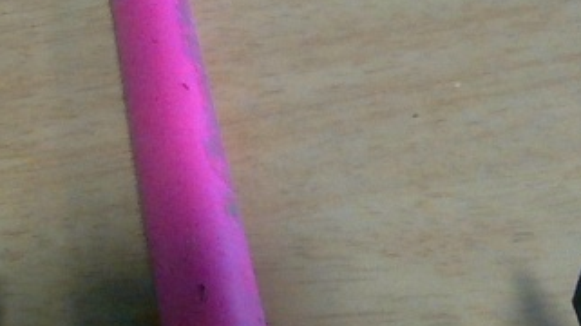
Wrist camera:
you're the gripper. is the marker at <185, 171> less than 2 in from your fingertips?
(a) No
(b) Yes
(b)
